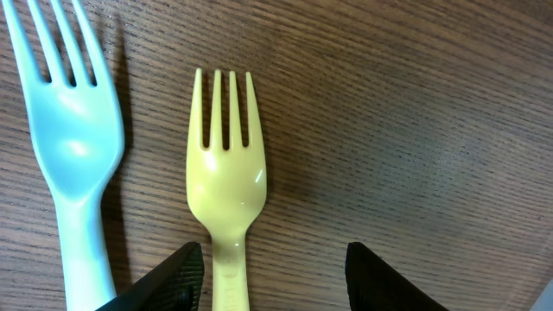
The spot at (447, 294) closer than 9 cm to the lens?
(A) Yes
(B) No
B

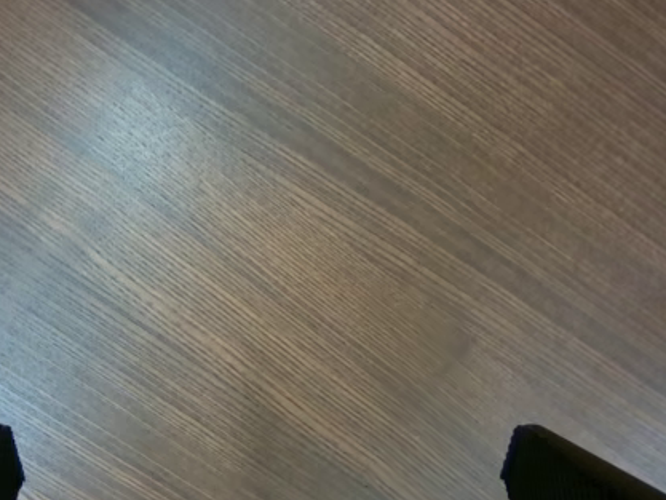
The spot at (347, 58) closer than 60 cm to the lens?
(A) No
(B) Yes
B

